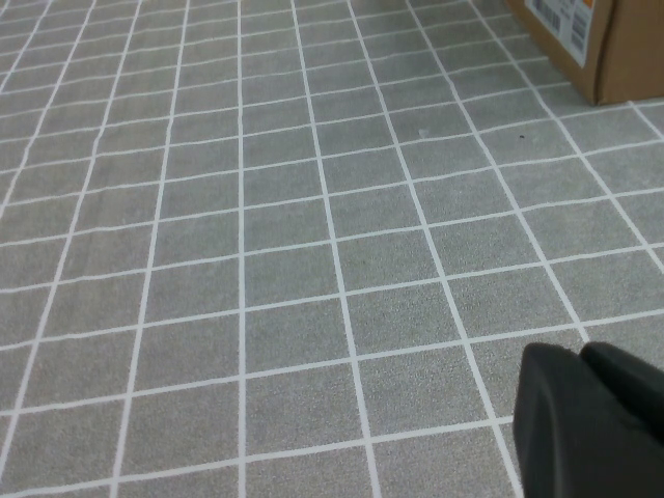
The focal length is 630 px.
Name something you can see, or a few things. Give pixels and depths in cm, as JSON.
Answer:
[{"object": "box", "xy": [581, 43], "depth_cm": 37.6}]

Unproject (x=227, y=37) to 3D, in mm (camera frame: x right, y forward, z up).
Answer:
(-84, 523, 186)

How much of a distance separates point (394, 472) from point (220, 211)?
0.18 metres

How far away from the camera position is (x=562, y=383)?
0.10 metres

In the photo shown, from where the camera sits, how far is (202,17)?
0.56 m

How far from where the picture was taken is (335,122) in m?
0.41

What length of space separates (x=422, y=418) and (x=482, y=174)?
161mm

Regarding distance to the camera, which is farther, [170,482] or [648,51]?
[648,51]

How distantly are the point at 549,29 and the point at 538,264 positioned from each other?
0.21 meters

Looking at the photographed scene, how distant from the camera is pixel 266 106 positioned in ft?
1.43

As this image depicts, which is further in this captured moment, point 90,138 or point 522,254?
point 90,138

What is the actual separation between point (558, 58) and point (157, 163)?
267mm

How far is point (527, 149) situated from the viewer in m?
0.36

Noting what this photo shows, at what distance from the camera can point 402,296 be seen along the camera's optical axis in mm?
290

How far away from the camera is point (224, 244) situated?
0.33 meters

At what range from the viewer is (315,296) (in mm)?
296

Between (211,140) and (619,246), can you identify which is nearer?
(619,246)

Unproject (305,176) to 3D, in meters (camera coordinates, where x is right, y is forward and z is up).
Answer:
(-0.014, 0.368, 0.050)
